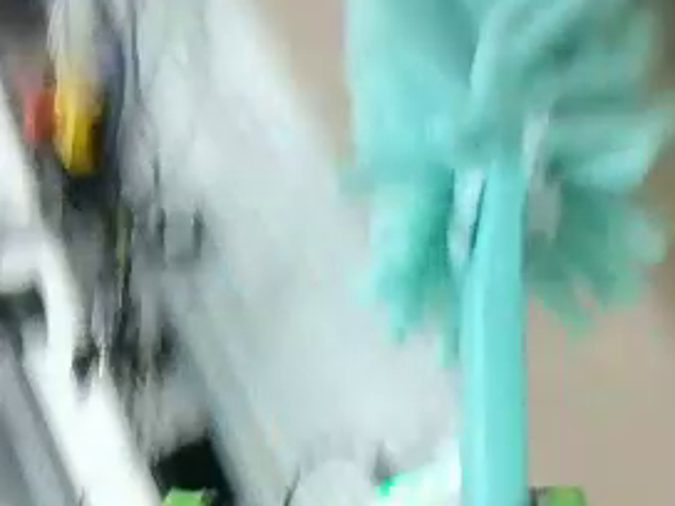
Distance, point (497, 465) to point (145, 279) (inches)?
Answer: 33.9in
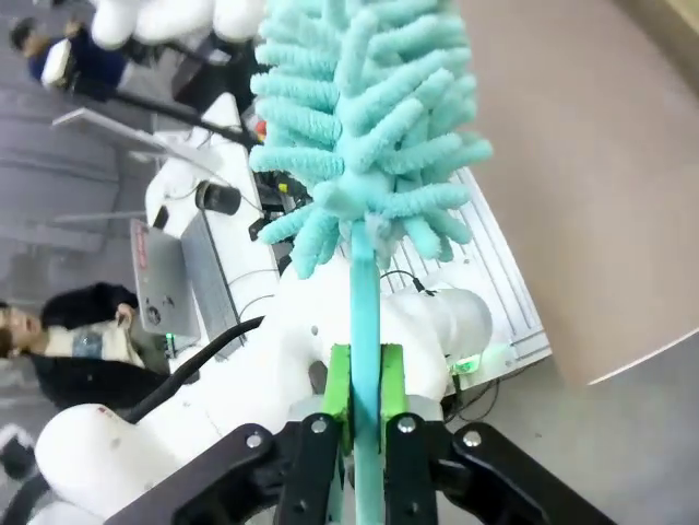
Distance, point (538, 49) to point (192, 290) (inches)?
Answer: 42.3in
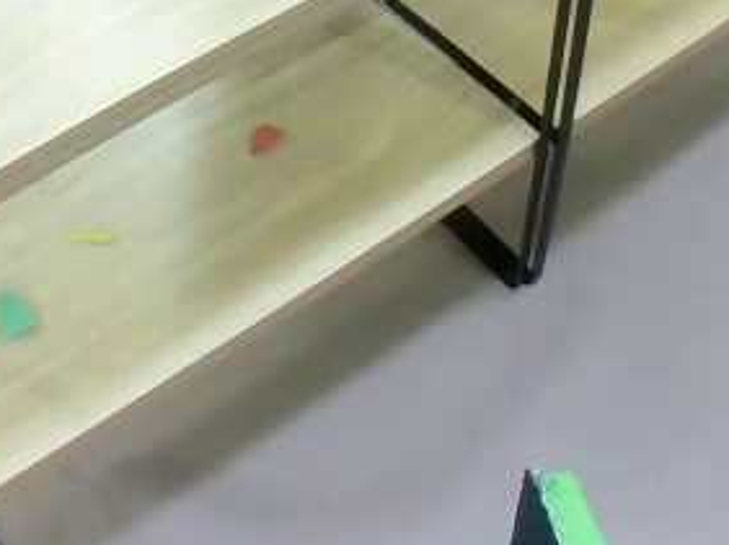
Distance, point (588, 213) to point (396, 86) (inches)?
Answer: 8.5in
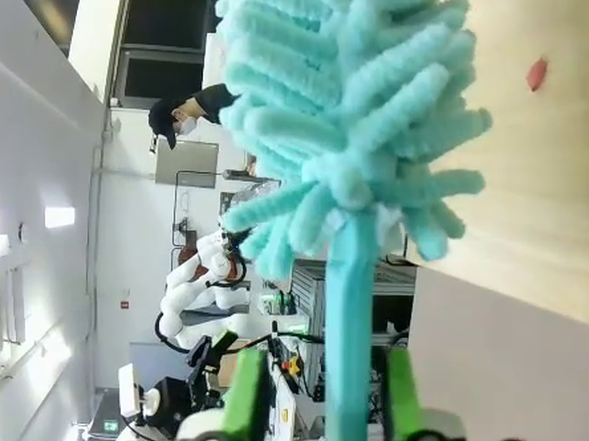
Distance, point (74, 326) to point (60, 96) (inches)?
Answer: 97.4in
